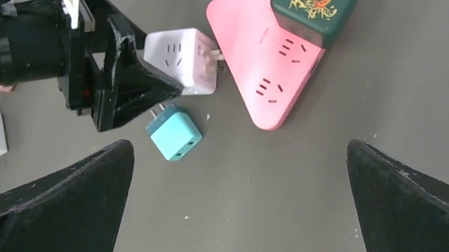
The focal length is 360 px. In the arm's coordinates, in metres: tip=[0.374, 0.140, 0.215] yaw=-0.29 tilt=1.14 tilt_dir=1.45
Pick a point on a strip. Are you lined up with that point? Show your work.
Strip: at (263, 64)
Where the gripper would land if lowered straight down: (319, 168)
Gap right in the picture ~ -0.041 m
Gap up in the picture ~ 0.093 m
Picture right, in the arm's axes = (cos(yaw), sin(yaw)) = (cos(-0.29), sin(-0.29)) = (0.958, -0.286)
Picture up, in the arm's axes = (-sin(yaw), cos(yaw)) = (0.286, 0.958)
Move = gap right * picture right + gap up * picture up = -0.041 * (0.958, -0.286) + 0.093 * (0.286, 0.958) = (-0.013, 0.101) m
Goal = tip + move = (0.374, 0.140) + (-0.013, 0.101) = (0.361, 0.241) m
Distance to move = sqrt((-0.013)**2 + 0.101**2) = 0.102 m
Lined up (within 0.02 m)? 0.102 >= 0.02, so no
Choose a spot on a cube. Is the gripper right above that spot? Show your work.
Cube: at (181, 59)
Where the gripper would land if lowered straight down: (319, 168)
Gap right in the picture ~ -0.117 m
Gap up in the picture ~ 0.101 m
Picture right, in the arm's axes = (cos(yaw), sin(yaw)) = (cos(-0.29), sin(-0.29)) = (0.958, -0.286)
Picture up, in the arm's axes = (-sin(yaw), cos(yaw)) = (0.286, 0.958)
Move = gap right * picture right + gap up * picture up = -0.117 * (0.958, -0.286) + 0.101 * (0.286, 0.958) = (-0.083, 0.130) m
Goal = tip + move = (0.374, 0.140) + (-0.083, 0.130) = (0.291, 0.270) m
Distance to move = sqrt((-0.083)**2 + 0.130**2) = 0.154 m
Lined up (within 0.02 m)? 0.154 >= 0.02, so no
